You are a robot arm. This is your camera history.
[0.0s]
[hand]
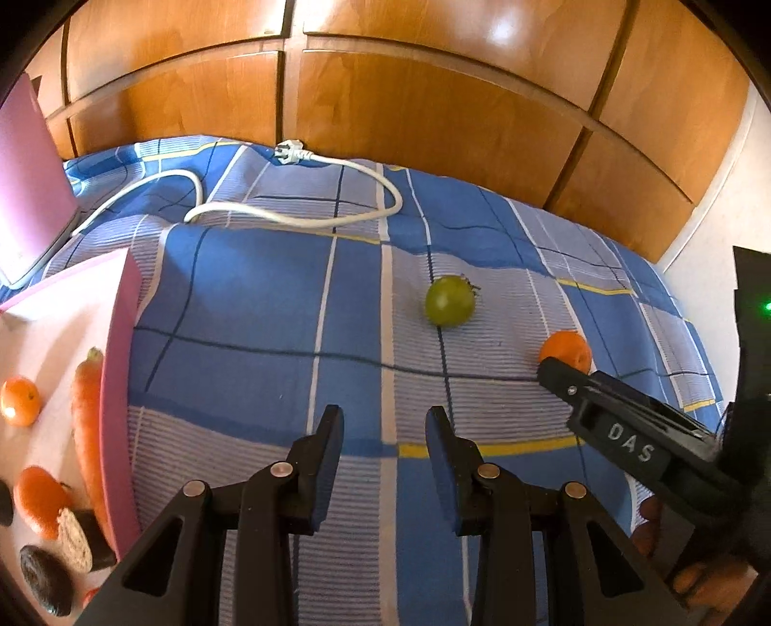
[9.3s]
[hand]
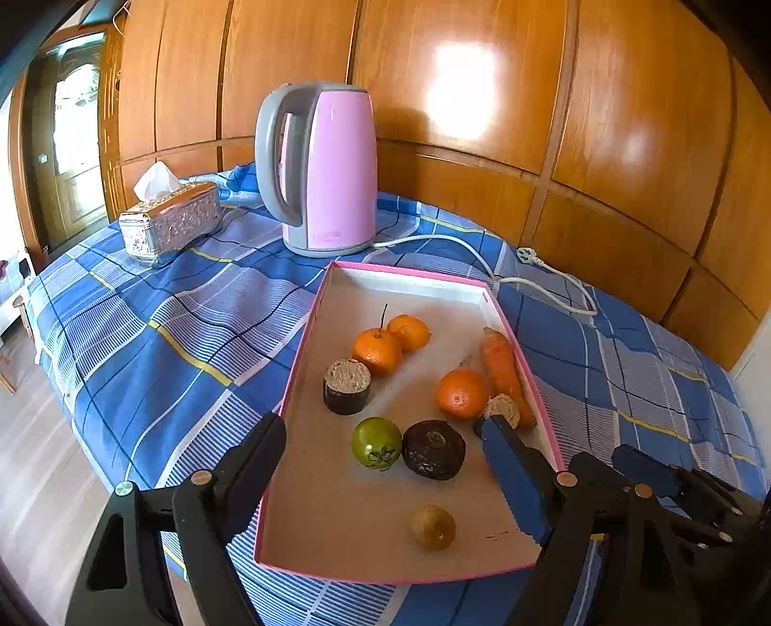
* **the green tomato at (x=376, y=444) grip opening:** 3.1 cm.
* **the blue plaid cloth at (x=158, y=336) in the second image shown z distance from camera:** 23.6 cm.
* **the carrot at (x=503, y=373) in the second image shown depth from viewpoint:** 23.4 cm.
